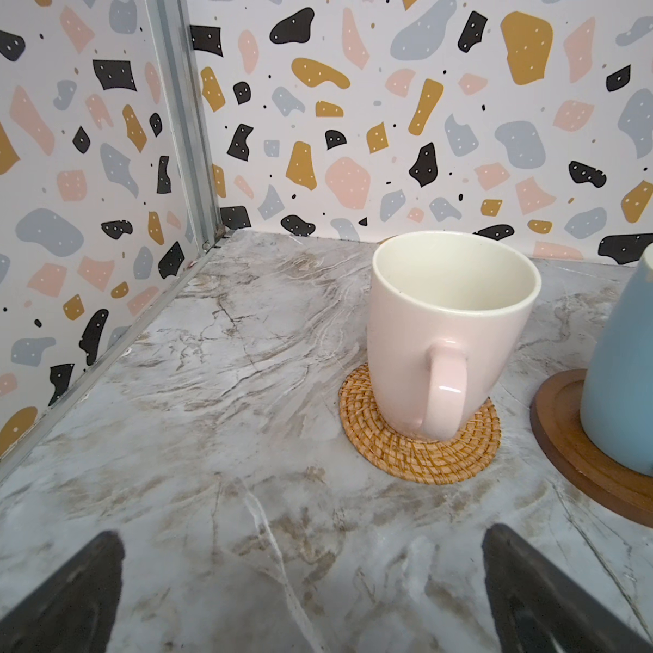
The forward distance from the fingertips along the gripper's pointing direction to the orange woven coaster @ <435, 463> is 10.7 cm.
To line the gripper up with the orange woven coaster @ <435, 463>, it needs to move 8.5 cm to the right.
From the hand's current position, the pale pink cup @ <454, 284> is to the right.
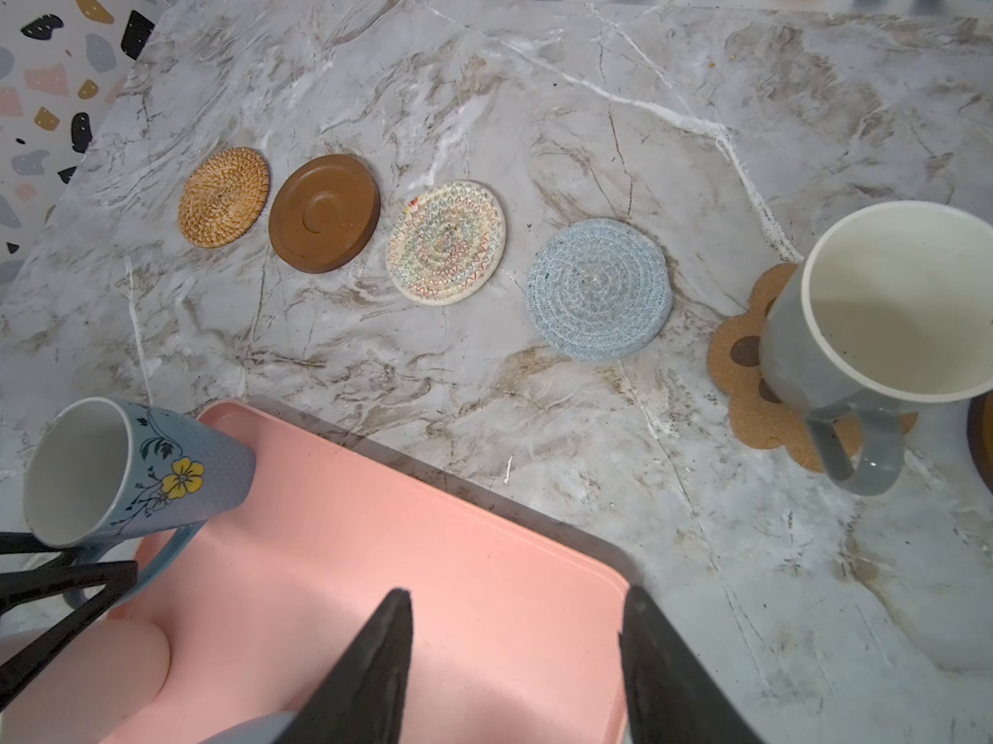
The forward distance from the fingertips along the gripper's pointing direction to the yellow flower @ <182, 484> is 15.1 cm.
To line the gripper up with the yellow flower @ <182, 484>, it needs to move 21.3 cm to the left.
From the hand's current position, the tan paw-shaped coaster @ <764, 422> is to the right.
